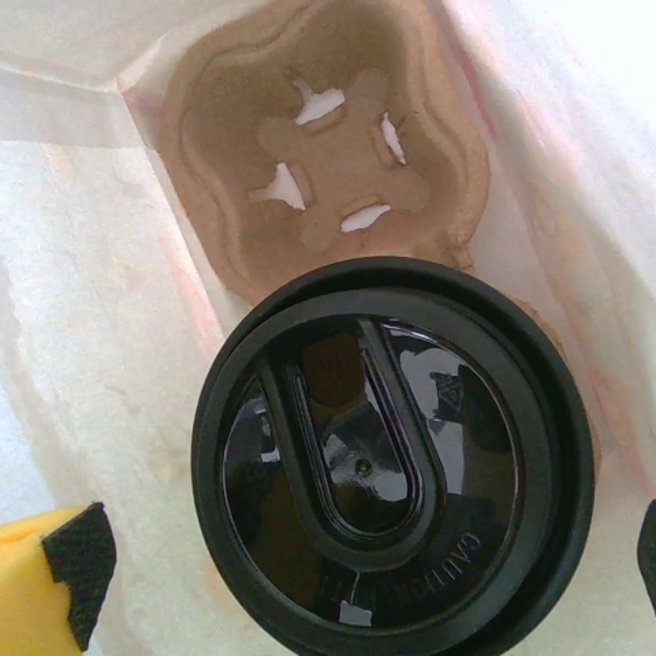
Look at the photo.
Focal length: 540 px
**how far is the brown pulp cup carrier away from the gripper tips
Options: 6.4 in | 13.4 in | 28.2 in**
6.4 in

